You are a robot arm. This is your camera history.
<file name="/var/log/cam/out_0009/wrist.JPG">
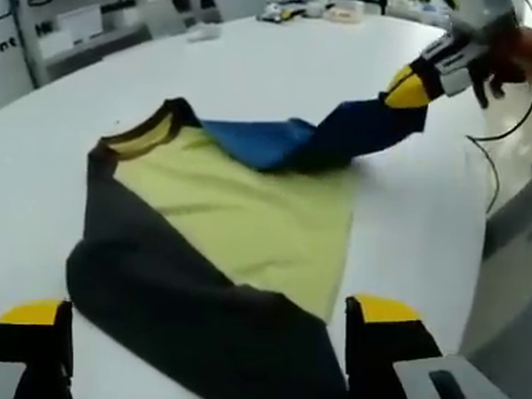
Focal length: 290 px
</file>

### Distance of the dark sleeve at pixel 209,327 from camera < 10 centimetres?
No

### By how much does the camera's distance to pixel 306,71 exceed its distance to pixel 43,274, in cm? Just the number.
40.9

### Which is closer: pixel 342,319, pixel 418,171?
pixel 342,319

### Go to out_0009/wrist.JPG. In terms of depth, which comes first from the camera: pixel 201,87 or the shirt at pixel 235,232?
shirt at pixel 235,232

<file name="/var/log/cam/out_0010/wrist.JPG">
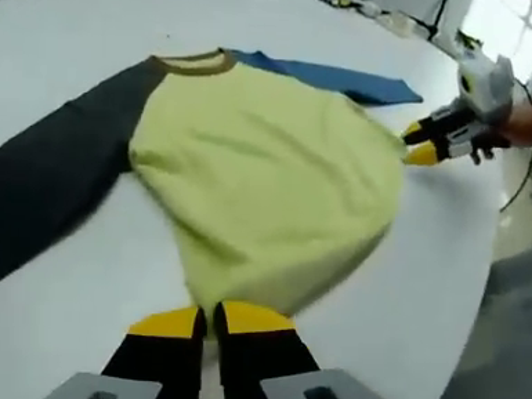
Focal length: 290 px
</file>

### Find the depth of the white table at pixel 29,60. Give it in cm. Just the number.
28.0

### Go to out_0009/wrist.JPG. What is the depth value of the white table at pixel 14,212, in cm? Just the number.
29.7

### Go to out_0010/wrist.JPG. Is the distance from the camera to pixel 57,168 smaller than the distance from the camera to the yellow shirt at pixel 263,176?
Yes

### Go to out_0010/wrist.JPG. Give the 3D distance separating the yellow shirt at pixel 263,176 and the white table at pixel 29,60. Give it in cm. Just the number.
37.1

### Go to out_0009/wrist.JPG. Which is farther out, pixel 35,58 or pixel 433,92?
pixel 35,58

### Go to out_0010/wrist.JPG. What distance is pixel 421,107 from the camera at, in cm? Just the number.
54.6

